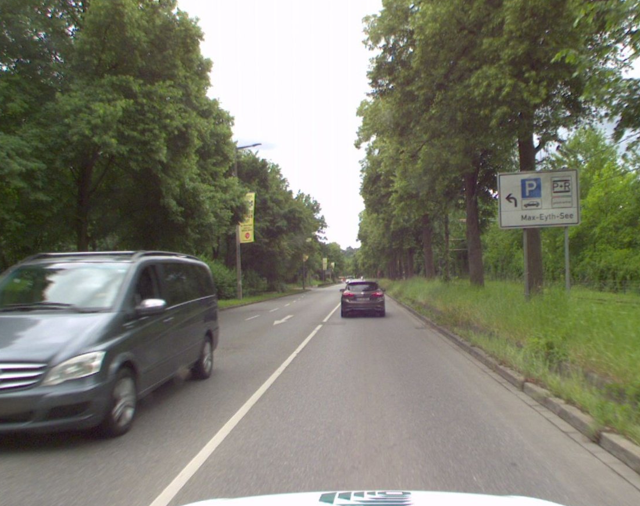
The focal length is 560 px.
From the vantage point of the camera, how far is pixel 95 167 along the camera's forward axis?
22.2 metres

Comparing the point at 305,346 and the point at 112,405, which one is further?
the point at 305,346

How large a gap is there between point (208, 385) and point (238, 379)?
0.55m

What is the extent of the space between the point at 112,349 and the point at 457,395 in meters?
4.16

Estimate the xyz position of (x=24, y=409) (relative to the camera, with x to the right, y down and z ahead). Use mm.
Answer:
(-3029, 1602, 5989)

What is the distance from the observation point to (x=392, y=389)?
7463mm

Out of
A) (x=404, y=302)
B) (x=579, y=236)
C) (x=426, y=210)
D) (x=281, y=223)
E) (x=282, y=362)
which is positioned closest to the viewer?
(x=282, y=362)

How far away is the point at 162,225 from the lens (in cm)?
2919

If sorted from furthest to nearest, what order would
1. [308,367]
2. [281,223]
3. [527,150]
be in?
[281,223]
[527,150]
[308,367]

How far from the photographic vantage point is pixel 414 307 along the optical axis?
24641mm

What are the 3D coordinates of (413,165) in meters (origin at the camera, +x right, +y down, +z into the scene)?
(4.57, -4.12, 26.99)

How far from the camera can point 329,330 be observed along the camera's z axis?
16.7 metres

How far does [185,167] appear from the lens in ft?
82.2

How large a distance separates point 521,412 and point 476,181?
60.0ft

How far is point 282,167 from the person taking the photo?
7239 centimetres

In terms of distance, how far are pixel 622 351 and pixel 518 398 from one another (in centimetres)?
149

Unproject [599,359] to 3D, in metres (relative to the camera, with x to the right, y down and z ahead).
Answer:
(3.20, 1.21, 6.18)

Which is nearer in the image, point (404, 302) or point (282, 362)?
point (282, 362)

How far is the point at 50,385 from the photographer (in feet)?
19.7

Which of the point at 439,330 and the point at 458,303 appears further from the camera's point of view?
the point at 458,303

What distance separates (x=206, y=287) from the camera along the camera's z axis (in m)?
9.47

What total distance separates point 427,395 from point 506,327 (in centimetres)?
381

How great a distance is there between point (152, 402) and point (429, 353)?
604 centimetres
